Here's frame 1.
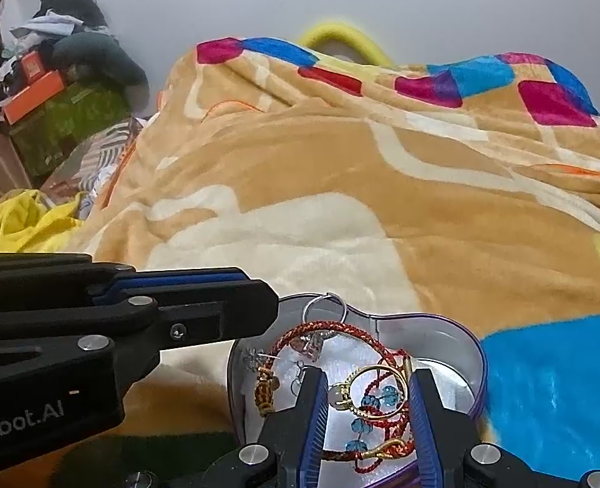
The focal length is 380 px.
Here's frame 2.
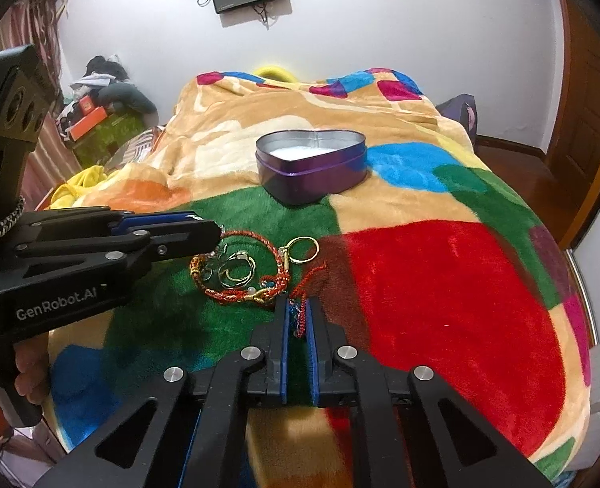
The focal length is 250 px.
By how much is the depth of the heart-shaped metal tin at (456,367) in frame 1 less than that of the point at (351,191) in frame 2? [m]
0.059
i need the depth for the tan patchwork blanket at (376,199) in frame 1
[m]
0.256
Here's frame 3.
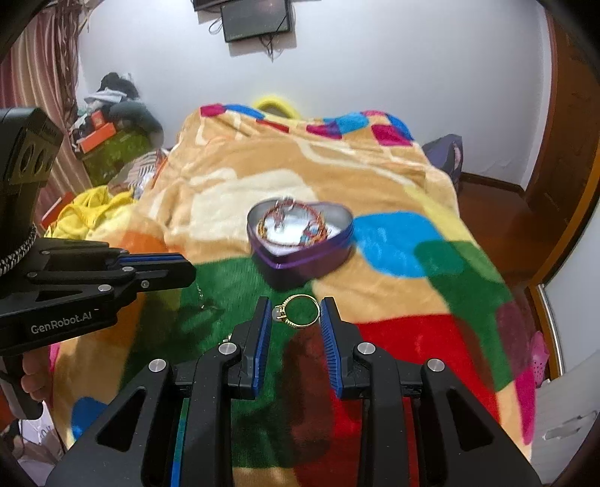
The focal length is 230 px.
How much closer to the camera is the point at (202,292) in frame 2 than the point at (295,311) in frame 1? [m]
0.031
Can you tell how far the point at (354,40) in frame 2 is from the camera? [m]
0.984
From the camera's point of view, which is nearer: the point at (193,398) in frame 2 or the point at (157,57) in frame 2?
point at (193,398) in frame 2
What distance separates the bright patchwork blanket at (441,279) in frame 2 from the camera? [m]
0.117
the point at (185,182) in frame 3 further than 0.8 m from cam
No.
